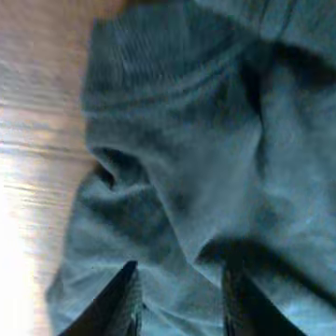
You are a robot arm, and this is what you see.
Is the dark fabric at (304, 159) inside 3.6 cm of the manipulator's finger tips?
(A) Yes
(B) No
B
